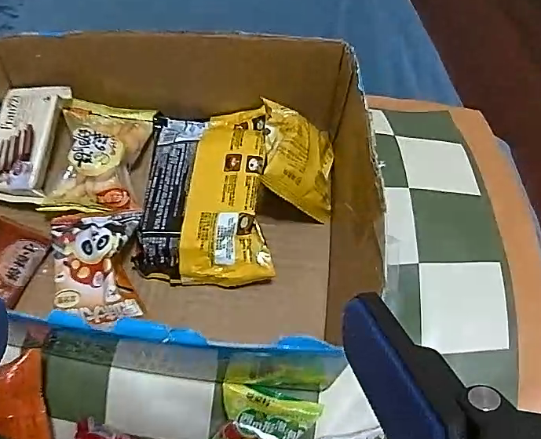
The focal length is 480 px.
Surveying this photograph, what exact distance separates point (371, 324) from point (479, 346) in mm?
286

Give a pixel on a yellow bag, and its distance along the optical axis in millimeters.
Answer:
(224,198), 356 millimeters

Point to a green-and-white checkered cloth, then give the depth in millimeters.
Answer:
[436, 292], 364 millimeters

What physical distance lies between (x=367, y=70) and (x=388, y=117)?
1.496ft

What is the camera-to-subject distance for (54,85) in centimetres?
40.2

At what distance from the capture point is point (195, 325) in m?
0.345

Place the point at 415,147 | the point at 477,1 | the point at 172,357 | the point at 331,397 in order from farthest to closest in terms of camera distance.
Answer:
the point at 477,1
the point at 415,147
the point at 331,397
the point at 172,357

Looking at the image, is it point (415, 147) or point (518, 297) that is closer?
point (518, 297)

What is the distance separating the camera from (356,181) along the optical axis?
13.26 inches

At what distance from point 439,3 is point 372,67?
1096mm

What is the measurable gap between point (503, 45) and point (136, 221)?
5.617 feet

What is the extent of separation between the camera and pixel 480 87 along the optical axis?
1.493m

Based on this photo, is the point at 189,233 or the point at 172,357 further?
the point at 189,233

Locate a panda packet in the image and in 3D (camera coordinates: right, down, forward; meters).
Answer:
(95, 261), at (-0.125, 0.032, 0.335)

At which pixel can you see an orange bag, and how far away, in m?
[16,406], 0.290 m

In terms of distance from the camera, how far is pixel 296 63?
0.377 metres

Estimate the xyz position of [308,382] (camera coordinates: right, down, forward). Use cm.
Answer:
(2.8, 10.8, 31.0)

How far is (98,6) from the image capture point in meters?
1.078

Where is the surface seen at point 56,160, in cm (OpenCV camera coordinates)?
(-18.1, -4.9, 38.2)

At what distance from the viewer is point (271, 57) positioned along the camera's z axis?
373 millimetres

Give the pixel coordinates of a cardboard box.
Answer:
(358, 198)

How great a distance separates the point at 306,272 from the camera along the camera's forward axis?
37.3 cm
